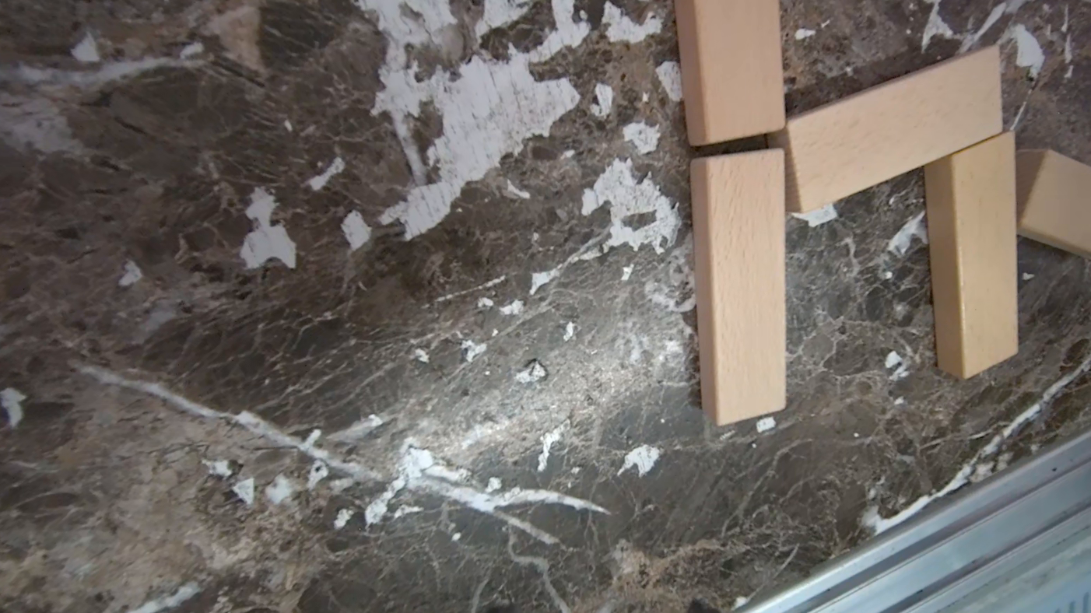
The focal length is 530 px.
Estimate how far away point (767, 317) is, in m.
0.187
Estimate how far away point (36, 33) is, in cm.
12.7
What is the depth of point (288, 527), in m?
0.174
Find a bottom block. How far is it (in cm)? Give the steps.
Position in the image: (737, 181)
Edges: (736, 154), (749, 417)
Size in pixels = sqrt((749 - 736)**2 + (417 - 154)**2) = 263 px
Actual size ~ 8.8 cm
Depth = focal length * actual size / size in pixels = 530 * 8.8 / 263 = 17.7 cm
